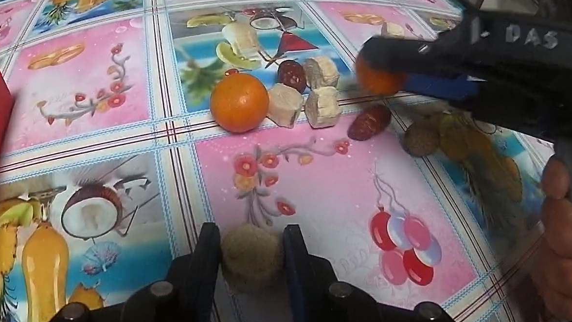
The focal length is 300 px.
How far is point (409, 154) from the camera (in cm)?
16.1
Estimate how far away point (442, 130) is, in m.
0.177
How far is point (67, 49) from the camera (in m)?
0.197
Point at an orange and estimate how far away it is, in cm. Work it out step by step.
Pixel: (239, 101)
Endpoints: (218, 123), (260, 81)
Apparent size = √((260 − 218)² + (123 − 81)²) = 59 px
True size ≈ 3.0 cm
Depth = focal length × true size / apparent size = 300 × 3.0 / 59 = 15.3 cm
